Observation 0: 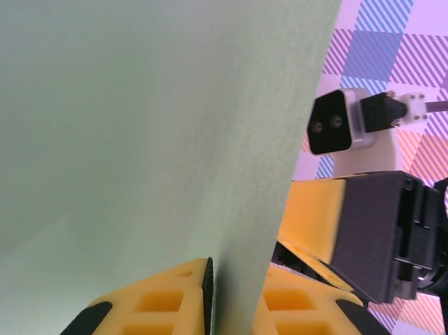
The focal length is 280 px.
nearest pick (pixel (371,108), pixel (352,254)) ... Pixel (352,254).
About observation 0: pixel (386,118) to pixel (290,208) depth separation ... 5.2 centimetres.
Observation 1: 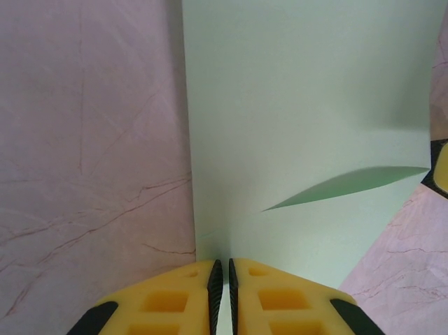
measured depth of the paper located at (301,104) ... 8.5 centimetres.
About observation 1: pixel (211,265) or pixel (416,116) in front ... Pixel (211,265).
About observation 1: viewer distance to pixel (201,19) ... 6.6 centimetres.
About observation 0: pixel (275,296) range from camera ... 7.0 centimetres.
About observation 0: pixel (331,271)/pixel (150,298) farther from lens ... Pixel (331,271).
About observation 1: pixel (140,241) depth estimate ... 7.8 centimetres.
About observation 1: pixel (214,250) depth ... 8.8 centimetres.
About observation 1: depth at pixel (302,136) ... 8.9 centimetres.
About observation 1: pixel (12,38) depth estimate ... 5.4 centimetres.
